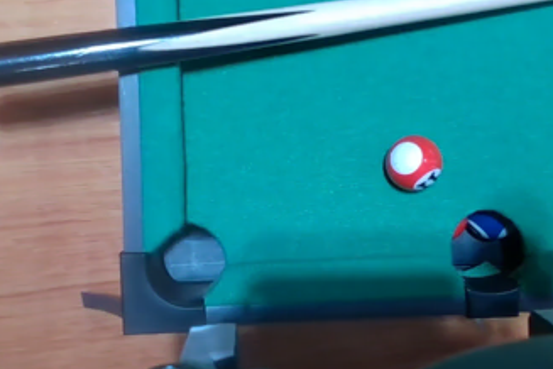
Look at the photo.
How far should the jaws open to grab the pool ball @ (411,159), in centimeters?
My estimate is 2.6 cm.
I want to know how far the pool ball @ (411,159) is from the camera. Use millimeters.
About 349 mm from the camera.
